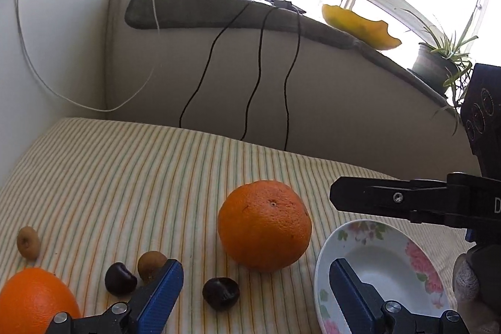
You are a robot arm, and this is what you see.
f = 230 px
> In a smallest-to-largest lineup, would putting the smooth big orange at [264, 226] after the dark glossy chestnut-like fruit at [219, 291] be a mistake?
No
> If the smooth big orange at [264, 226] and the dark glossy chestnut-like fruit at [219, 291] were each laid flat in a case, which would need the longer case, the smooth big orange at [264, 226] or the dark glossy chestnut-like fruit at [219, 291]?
The smooth big orange
